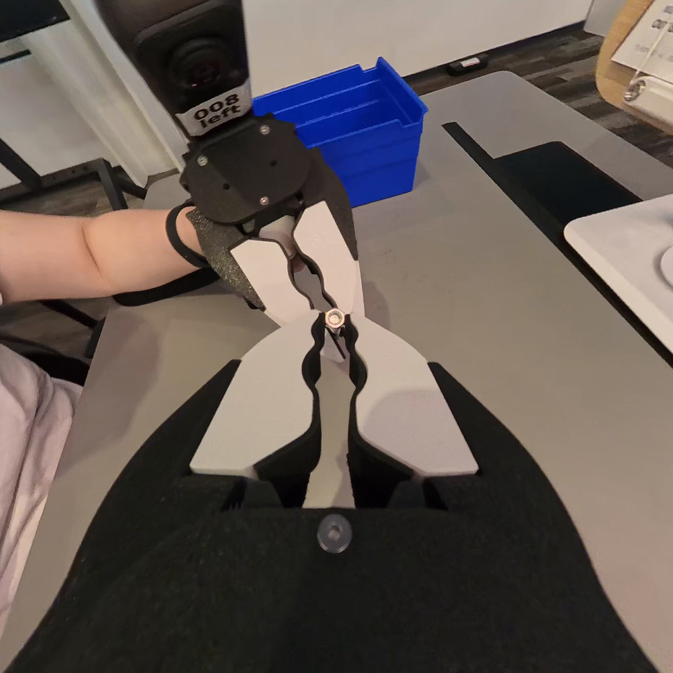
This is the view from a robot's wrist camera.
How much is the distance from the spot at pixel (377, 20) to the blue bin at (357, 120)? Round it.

243cm.

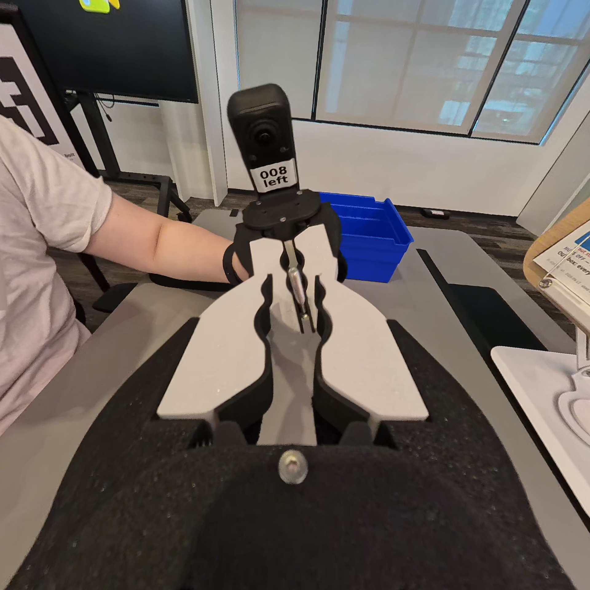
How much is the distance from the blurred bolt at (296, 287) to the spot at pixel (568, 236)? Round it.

36cm.

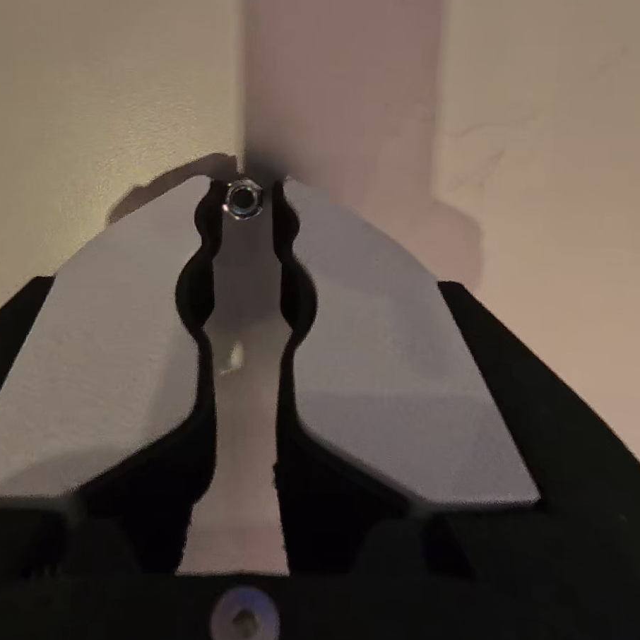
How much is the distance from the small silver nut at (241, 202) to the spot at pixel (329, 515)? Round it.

8cm.

